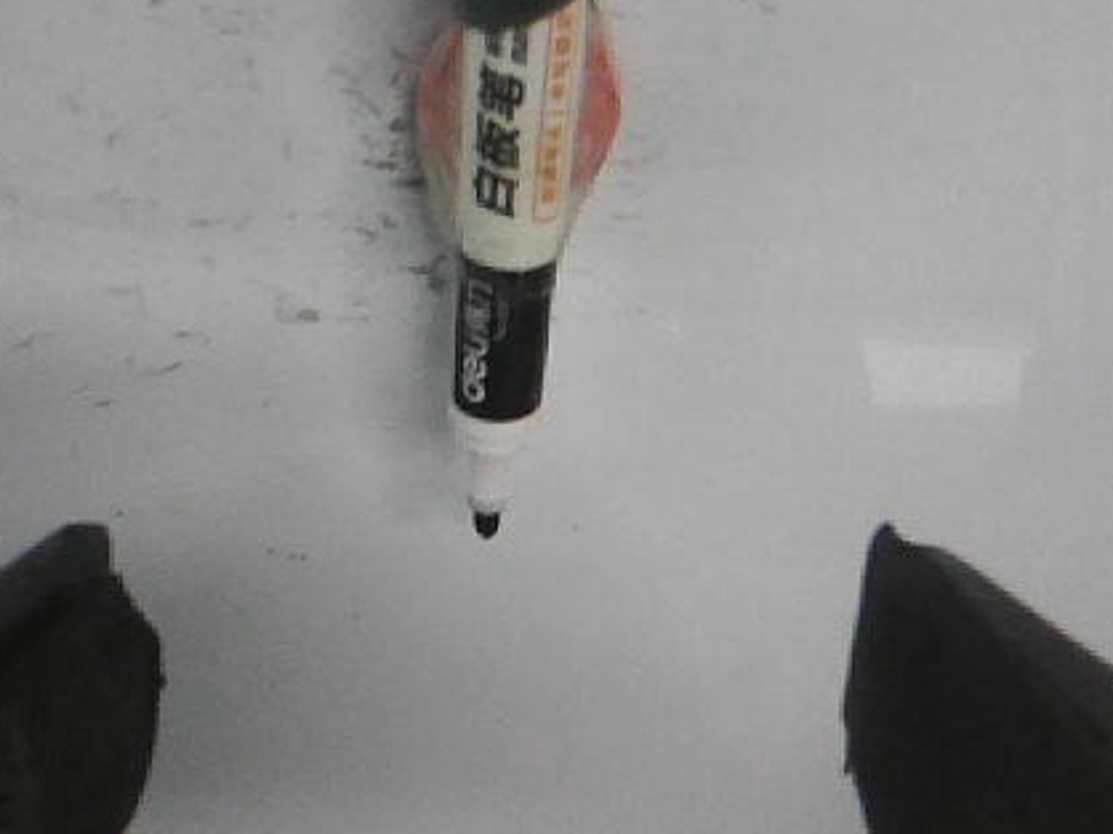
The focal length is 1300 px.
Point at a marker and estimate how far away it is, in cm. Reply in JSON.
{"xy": [523, 65], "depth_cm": 16.6}
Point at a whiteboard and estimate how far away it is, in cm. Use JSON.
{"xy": [967, 246], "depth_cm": 21.2}
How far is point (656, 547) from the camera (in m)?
0.251
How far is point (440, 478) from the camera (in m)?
0.242
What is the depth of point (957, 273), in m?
0.215
